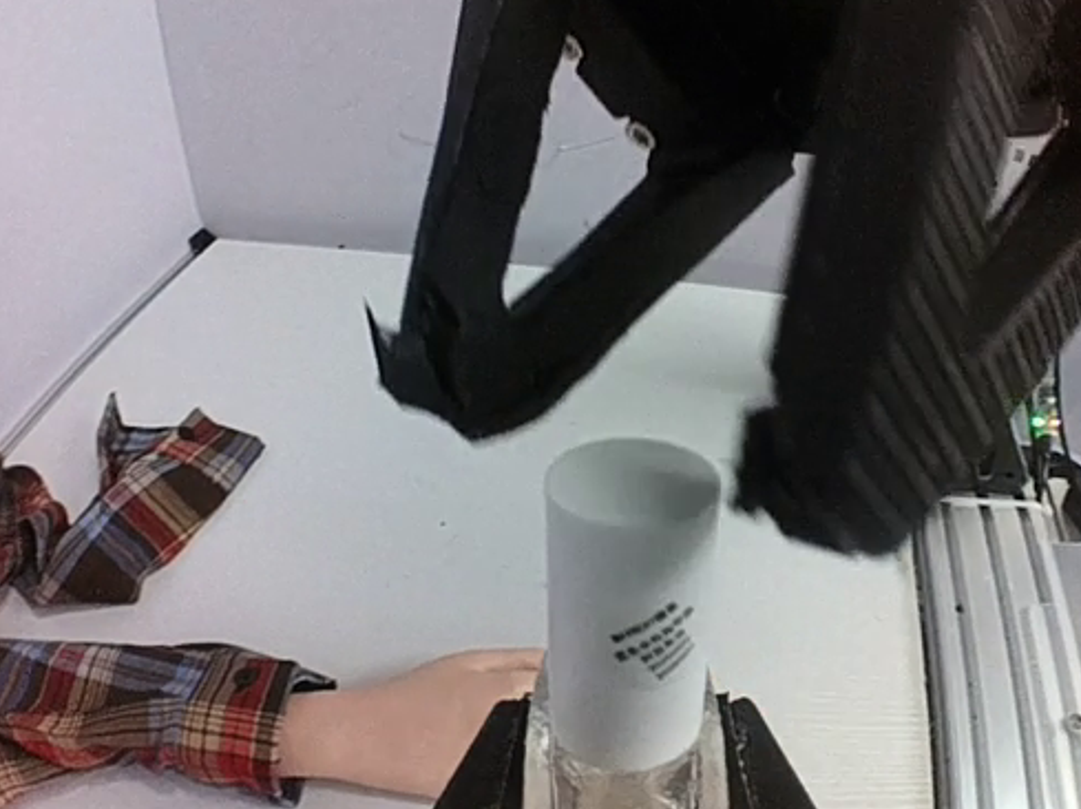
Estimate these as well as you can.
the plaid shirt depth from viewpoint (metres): 0.27
